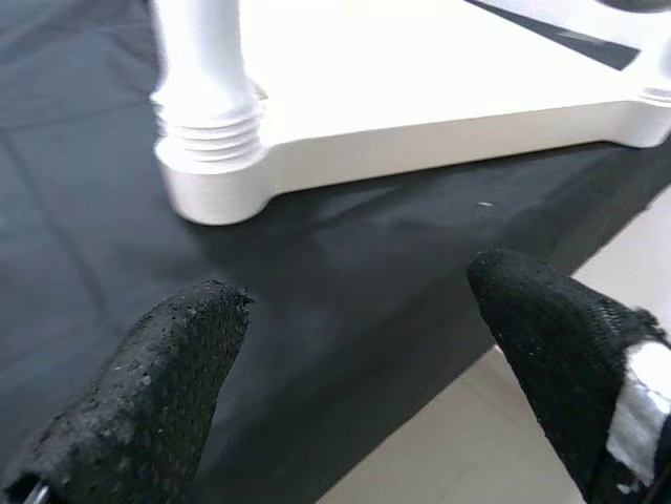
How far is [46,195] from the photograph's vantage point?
23.5cm

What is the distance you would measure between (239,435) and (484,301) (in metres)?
0.109

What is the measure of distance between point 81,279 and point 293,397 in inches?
4.43

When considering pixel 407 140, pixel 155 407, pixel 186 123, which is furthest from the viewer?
pixel 407 140

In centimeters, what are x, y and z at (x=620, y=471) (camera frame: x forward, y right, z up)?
(6.0, 3.9, -3.0)

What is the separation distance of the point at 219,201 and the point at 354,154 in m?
0.088

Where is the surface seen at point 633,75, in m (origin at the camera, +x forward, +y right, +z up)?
(0.320, 0.221, 0.138)

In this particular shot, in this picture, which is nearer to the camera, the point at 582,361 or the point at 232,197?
the point at 582,361

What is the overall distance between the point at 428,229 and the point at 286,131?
9.6 cm

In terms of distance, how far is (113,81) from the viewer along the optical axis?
33.9 cm

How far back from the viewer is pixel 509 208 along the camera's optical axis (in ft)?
0.867

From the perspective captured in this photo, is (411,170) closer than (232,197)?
No

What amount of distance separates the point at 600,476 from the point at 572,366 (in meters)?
0.016

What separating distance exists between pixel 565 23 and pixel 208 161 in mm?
592

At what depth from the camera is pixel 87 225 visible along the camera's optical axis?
0.726ft

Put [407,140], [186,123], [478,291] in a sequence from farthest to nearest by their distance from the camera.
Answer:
[407,140] → [186,123] → [478,291]

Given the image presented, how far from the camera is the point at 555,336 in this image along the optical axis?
7.3cm

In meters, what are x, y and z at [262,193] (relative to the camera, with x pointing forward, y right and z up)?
(0.232, -0.043, 0.034)

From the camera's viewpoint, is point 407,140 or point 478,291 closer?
point 478,291

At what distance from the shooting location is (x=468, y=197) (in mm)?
267

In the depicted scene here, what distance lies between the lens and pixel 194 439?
7.4 cm

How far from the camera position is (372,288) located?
207mm

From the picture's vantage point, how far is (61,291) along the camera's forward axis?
18.9 centimetres
